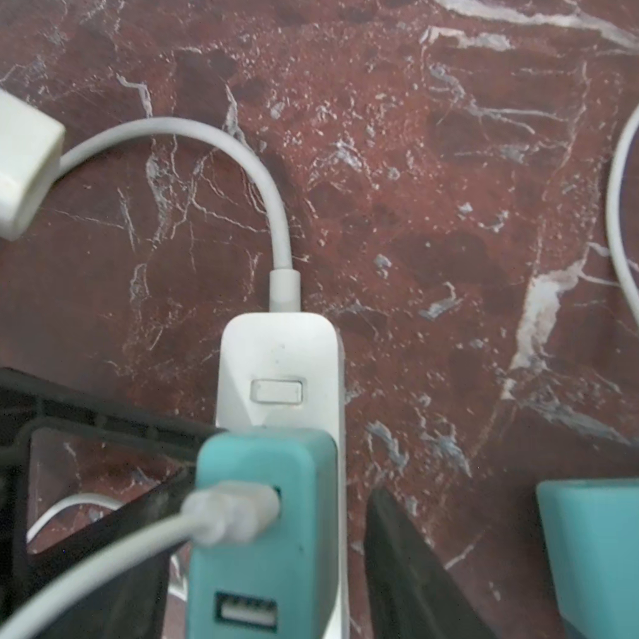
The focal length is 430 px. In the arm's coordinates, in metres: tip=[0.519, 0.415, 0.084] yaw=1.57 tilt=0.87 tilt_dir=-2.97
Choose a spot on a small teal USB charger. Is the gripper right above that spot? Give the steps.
Small teal USB charger: at (259, 550)
Going straight down, the gripper lands at: (266, 508)
Offset right in the picture: about 0.000 m
Offset up in the picture: about -0.006 m
Picture right, in the arm's axes = (cos(yaw), sin(yaw)) = (cos(1.57), sin(1.57)) = (0.001, 1.000)
Picture up, in the arm's axes = (-sin(yaw), cos(yaw)) = (-1.000, 0.001)
Move = offset right * picture right + offset up * picture up = 0.000 * (0.001, 1.000) + (-0.006) * (-1.000, 0.001) = (0.006, 0.000) m
New position = tip + move = (0.519, 0.415) + (0.006, 0.000) = (0.525, 0.415) m
Distance to move = sqrt(0.006^2 + 0.000^2) = 0.006 m
Lined up (within 0.02 m)? 0.006 < 0.02, so yes
